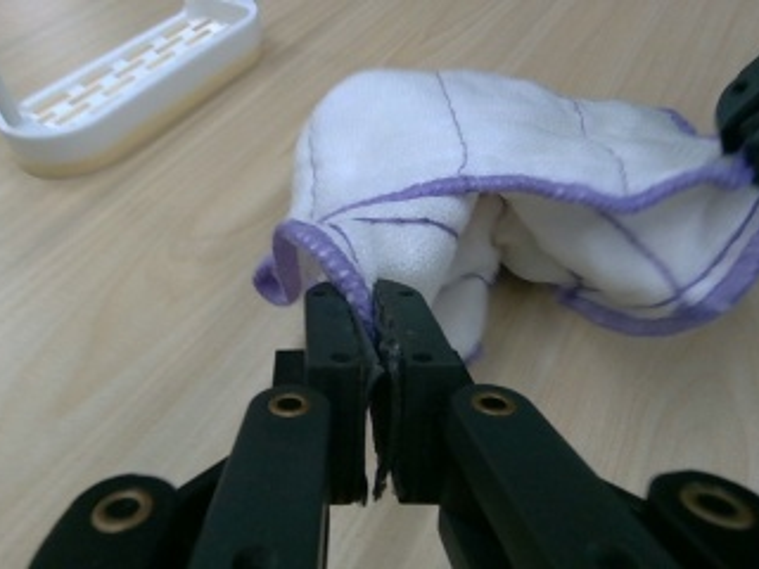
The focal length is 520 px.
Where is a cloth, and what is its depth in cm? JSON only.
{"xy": [470, 171], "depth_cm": 12.9}
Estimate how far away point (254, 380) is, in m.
0.182
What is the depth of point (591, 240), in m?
0.137
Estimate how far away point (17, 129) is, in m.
0.240
